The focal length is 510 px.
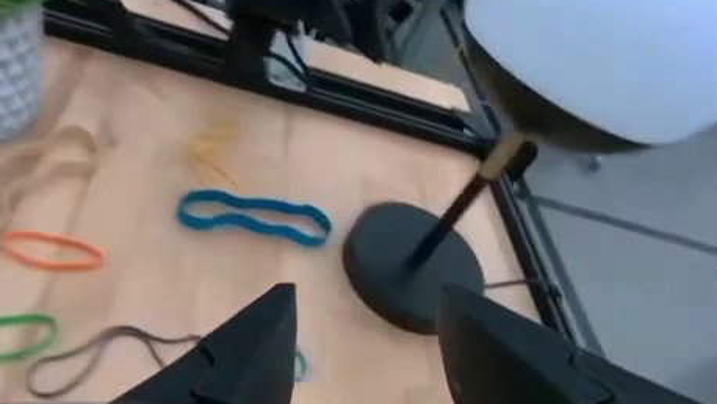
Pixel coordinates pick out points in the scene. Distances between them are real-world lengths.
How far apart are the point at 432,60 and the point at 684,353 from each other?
1876 mm

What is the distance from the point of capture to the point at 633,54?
297 millimetres

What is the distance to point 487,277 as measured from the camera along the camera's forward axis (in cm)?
58.4

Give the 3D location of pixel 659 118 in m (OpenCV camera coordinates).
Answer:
(0.180, -0.050, 0.321)

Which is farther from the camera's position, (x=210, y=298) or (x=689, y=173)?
(x=689, y=173)

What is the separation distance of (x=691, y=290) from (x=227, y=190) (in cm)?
259.1

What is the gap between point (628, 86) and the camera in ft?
1.004

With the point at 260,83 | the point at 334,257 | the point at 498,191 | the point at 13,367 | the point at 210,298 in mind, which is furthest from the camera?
the point at 498,191

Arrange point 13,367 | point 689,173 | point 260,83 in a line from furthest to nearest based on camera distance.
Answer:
point 689,173, point 260,83, point 13,367

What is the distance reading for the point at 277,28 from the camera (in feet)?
1.985

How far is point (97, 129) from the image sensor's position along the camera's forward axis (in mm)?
493

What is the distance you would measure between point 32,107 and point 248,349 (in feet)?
1.582

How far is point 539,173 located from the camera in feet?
8.686

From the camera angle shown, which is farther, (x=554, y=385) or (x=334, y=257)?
(x=334, y=257)

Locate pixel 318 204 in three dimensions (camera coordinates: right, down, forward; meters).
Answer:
(-0.045, 0.003, 0.551)

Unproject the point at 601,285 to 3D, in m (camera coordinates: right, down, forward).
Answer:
(1.012, 0.352, 2.197)

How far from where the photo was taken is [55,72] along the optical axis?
20.57 inches

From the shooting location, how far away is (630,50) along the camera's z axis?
0.970 feet

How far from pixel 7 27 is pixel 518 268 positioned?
1.864 ft

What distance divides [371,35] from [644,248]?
2.535 meters

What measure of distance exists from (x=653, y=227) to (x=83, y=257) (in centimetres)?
290.8

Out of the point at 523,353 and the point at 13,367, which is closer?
the point at 523,353

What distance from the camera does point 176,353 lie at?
0.374 meters
